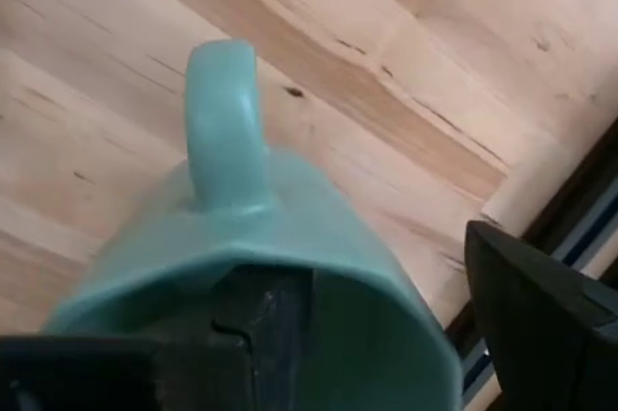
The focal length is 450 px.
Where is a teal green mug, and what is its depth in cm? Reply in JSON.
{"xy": [245, 209], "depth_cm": 9.0}
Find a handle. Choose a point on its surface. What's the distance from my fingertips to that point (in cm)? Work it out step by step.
Where the fingertips would meet: pixel (392, 242), depth ~ 10.9 cm
Handle: pixel (223, 121), depth ~ 8.3 cm
Ahead = object depth - fingertip depth = 8.3 - 10.9 = -2.6 cm
Right of the fingertips ~ -3.4 cm
Down from the fingertips ~ -2.7 cm
Straight-line distance = sqrt(ahead**2 + right**2 + down**2) = sqrt((-2.6)**2 + (-3.4)**2 + (-2.7)**2) = 5.1 cm
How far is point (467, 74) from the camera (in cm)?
17.1
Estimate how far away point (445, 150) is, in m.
0.179
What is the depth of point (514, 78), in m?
0.176
